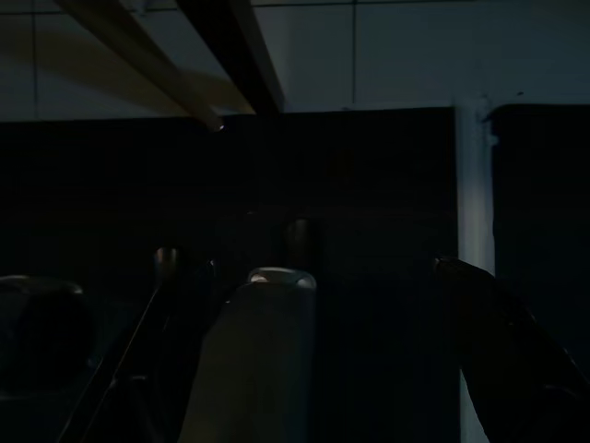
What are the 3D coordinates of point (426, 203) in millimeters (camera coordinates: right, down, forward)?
(228, -23, 647)

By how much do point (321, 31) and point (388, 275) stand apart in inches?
17.65

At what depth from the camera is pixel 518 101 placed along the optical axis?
2.096ft

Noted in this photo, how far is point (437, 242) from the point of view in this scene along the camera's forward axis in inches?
25.47

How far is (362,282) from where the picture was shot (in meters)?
0.652

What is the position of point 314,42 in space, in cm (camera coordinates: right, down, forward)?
(3.4, -30.9, 66.0)

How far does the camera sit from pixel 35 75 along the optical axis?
690mm

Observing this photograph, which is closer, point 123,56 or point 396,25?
point 123,56

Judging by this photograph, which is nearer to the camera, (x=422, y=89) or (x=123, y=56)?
(x=123, y=56)

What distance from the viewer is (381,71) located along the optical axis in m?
0.655

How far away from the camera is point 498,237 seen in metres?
0.642

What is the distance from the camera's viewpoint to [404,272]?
0.650 metres

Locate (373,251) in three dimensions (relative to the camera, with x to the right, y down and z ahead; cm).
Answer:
(13.7, 6.1, 65.1)

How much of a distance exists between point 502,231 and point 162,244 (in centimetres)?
60.0

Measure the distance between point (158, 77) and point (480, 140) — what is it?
20.82 inches

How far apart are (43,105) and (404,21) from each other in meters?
0.679

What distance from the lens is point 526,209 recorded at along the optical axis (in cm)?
63.9

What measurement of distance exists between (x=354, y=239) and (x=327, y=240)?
47 millimetres

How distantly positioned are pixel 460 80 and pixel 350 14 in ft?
0.742

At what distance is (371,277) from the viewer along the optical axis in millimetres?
651
